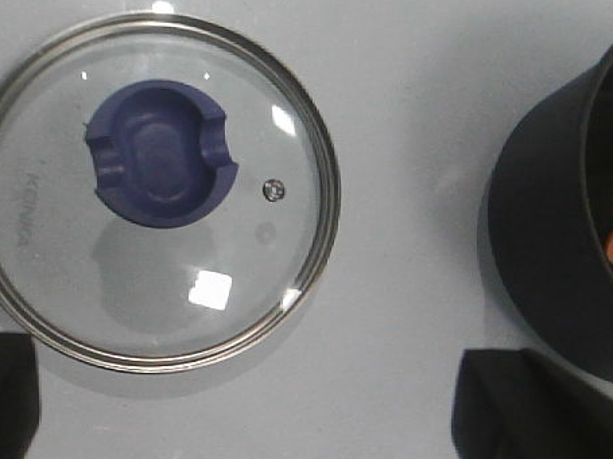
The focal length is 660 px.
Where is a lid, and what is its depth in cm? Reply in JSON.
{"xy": [151, 171], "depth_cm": 26.6}
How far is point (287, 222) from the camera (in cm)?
32.2
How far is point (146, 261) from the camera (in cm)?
30.7
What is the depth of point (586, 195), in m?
0.25
